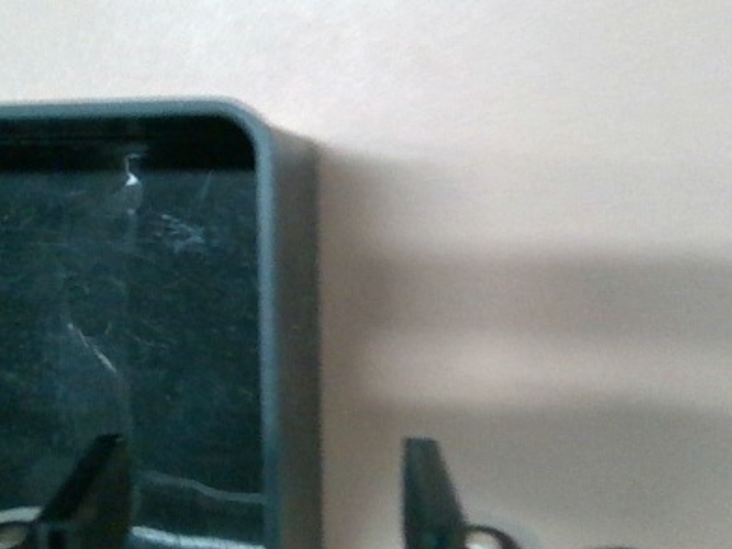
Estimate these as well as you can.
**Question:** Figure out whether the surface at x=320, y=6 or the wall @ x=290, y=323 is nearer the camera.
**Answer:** wall @ x=290, y=323

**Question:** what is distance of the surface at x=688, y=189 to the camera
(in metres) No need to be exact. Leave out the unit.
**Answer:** 0.26

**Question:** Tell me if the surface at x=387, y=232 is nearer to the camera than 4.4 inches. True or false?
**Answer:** false

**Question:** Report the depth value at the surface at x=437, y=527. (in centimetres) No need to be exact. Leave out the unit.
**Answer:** 12

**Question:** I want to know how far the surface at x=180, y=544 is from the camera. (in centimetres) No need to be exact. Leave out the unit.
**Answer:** 30

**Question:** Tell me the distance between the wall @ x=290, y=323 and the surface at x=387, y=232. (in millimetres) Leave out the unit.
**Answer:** 69

